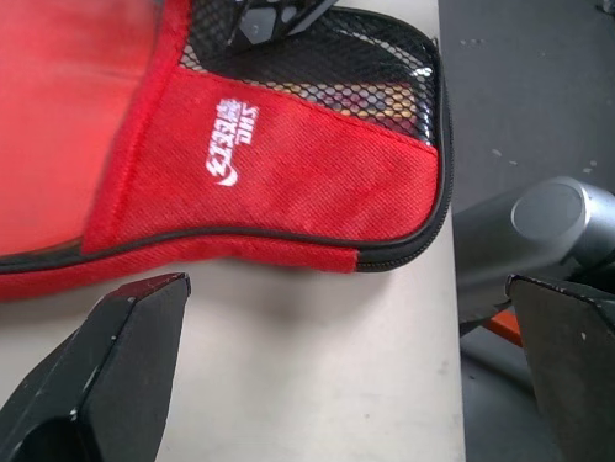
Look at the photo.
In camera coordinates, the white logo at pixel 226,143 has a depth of 18.1 cm.
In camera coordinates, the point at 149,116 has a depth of 18.6 cm.
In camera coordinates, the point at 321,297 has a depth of 17.8 cm.
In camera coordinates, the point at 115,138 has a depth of 18.2 cm.
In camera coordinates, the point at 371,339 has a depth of 17.3 cm.
